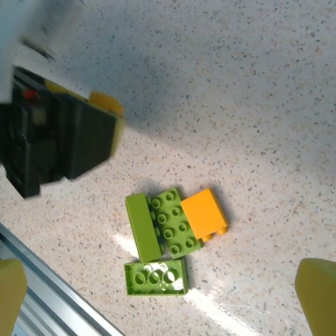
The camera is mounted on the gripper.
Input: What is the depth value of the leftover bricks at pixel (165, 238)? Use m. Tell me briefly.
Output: Maybe 0.27 m.
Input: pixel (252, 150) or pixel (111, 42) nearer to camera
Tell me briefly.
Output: That's pixel (252, 150).
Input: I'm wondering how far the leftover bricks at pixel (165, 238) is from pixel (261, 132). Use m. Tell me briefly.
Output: It's about 0.13 m.
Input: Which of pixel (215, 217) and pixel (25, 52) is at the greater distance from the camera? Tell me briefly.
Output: pixel (25, 52)
